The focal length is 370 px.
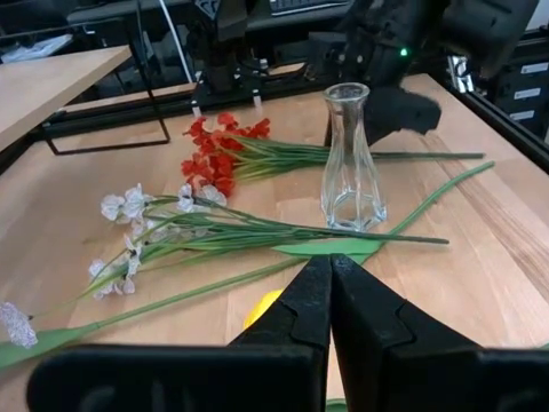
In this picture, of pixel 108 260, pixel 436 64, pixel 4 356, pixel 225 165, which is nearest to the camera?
pixel 4 356

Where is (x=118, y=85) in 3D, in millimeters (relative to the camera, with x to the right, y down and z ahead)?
(-352, -272, 843)

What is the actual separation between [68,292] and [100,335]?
0.075 m

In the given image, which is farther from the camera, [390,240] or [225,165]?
[225,165]

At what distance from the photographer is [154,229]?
34.8cm

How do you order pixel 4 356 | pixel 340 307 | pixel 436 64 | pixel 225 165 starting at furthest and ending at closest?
pixel 436 64, pixel 225 165, pixel 4 356, pixel 340 307

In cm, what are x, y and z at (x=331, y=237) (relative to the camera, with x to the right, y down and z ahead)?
(5.2, 2.9, 33.5)

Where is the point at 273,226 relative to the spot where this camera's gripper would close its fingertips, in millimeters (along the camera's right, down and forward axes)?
(-14, -1, 236)

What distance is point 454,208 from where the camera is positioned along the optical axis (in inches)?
13.89

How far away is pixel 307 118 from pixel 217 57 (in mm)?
188

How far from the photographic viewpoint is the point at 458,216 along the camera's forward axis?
13.51 inches

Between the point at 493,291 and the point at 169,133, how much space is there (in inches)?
20.26

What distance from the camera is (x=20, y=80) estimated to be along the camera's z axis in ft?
1.416

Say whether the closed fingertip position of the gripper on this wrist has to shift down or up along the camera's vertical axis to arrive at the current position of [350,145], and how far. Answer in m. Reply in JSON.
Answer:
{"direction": "up", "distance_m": 0.072}

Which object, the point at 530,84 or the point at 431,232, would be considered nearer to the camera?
the point at 431,232

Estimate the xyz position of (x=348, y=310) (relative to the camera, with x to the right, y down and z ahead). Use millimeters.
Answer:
(15, 22, 76)

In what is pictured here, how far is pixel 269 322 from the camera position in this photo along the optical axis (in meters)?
0.065

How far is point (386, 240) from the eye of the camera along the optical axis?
32.9 centimetres

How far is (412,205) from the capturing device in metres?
0.368

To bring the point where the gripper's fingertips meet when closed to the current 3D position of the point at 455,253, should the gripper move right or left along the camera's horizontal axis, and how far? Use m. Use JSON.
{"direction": "right", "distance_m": 0.141}

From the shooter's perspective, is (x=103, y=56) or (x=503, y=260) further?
(x=103, y=56)

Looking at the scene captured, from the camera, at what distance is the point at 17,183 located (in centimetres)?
55.7

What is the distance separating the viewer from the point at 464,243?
31.6cm

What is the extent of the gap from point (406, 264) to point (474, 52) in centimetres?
21.0

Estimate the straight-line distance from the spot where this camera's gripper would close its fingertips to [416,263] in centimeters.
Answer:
22.7

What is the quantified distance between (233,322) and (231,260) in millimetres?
70

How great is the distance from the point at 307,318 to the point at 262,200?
1.157 feet
